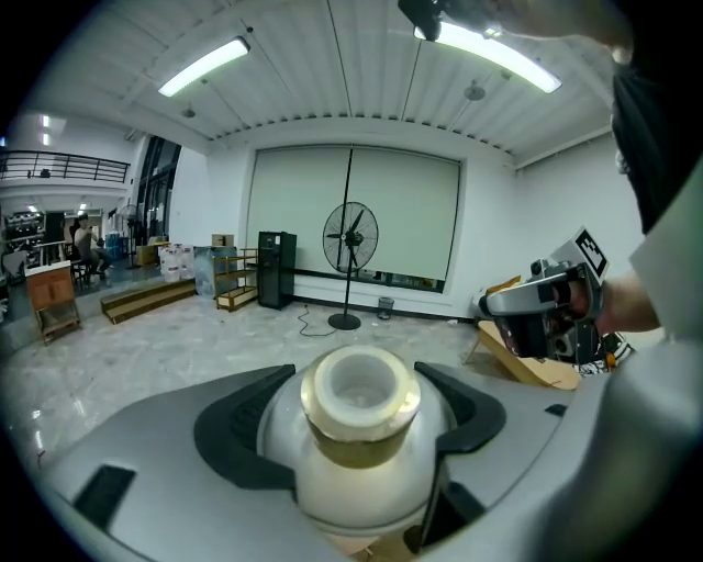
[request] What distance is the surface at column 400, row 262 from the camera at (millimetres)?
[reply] 2628 millimetres
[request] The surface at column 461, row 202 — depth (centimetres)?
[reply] 222.4 centimetres
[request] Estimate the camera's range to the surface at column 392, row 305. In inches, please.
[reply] 98.0 inches
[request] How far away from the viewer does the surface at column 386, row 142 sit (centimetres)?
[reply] 212.5 centimetres
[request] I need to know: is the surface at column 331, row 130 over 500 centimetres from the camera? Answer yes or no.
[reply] No
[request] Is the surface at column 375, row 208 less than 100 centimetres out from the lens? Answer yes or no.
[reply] No
